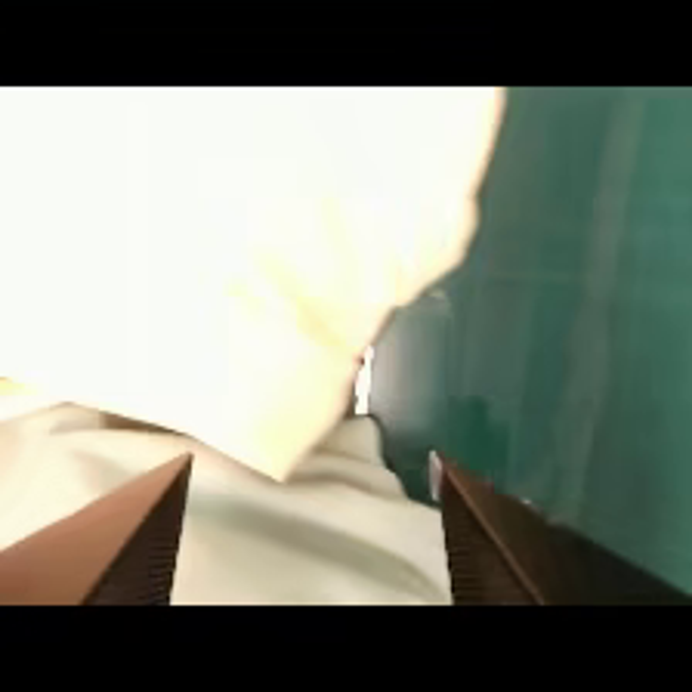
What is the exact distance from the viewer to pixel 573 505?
28.0cm

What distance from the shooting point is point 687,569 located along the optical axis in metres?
0.270

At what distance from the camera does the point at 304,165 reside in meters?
0.290

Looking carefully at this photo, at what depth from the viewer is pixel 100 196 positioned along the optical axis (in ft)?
0.928

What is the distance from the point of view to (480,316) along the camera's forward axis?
0.949ft

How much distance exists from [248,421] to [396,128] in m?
0.127

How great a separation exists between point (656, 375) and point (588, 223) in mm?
63

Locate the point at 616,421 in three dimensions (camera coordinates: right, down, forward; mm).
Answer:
(111, 24, 280)

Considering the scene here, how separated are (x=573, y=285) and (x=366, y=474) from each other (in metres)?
0.108

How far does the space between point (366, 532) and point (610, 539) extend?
0.325ft

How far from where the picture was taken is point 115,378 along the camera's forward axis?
0.934 feet

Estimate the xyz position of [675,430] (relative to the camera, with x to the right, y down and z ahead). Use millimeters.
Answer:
(131, 27, 276)

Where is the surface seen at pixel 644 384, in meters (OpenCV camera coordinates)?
(0.121, 0.010, 0.279)

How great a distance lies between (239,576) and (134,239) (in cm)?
13.5

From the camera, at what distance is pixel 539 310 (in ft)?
0.941

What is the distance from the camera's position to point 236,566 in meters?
0.228

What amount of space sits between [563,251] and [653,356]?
0.052 m

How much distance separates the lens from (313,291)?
289mm
